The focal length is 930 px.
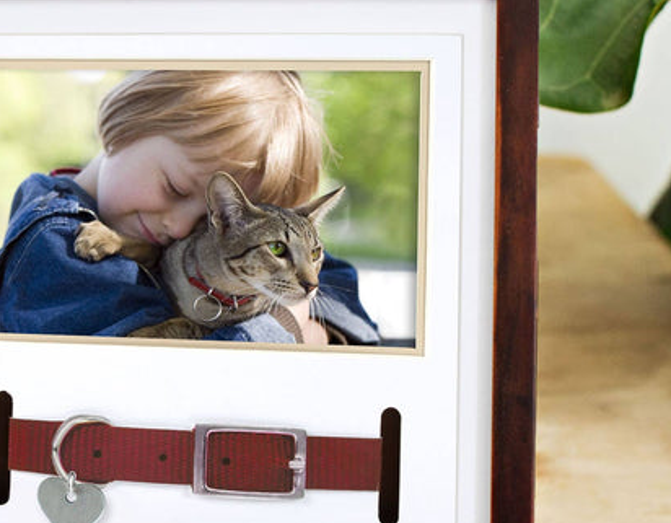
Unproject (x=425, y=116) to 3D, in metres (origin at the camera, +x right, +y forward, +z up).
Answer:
(0.04, 0.42, 0.07)

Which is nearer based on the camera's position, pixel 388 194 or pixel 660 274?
pixel 388 194

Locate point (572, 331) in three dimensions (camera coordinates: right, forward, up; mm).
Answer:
(200, 792, -59)

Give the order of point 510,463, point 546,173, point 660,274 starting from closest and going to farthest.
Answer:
point 510,463, point 660,274, point 546,173

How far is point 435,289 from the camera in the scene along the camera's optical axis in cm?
43

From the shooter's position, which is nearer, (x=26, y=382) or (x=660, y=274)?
(x=26, y=382)

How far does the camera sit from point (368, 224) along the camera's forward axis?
1.41 feet

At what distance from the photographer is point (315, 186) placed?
0.43 meters

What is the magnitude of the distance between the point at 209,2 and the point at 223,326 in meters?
0.15

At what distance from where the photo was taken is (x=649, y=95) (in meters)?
1.06

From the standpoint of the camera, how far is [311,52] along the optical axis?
0.42 meters

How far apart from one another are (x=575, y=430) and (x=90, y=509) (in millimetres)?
364

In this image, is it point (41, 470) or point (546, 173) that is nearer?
point (41, 470)

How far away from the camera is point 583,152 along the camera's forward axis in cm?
110

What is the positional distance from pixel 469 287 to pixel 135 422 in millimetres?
167

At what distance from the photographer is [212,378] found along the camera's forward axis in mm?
431

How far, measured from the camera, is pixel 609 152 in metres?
1.10

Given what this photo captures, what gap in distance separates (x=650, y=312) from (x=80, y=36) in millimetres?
572

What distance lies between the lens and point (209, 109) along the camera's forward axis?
0.43 metres

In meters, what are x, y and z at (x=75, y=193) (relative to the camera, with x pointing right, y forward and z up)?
(-0.12, 0.43, 0.03)

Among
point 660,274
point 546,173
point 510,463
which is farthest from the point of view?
point 546,173

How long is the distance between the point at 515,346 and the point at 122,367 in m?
0.18

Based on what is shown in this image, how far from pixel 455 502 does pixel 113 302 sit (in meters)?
0.18
